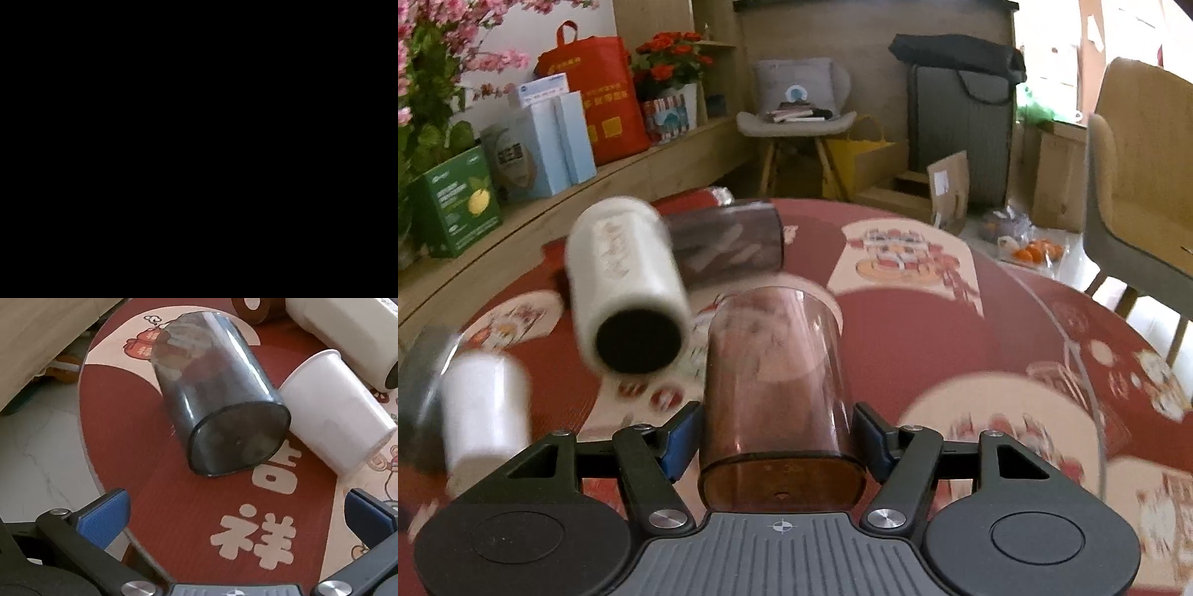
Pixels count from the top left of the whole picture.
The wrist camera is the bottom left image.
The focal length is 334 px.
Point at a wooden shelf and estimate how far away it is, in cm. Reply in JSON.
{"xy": [18, 298], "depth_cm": 48.4}
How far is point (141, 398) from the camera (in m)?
0.248
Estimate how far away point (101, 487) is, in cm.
18.8
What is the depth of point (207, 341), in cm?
20.0
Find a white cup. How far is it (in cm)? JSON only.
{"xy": [335, 413], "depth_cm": 19.0}
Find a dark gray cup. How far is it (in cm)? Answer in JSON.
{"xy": [219, 400], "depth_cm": 16.7}
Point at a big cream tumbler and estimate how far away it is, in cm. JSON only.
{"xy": [357, 329], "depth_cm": 26.9}
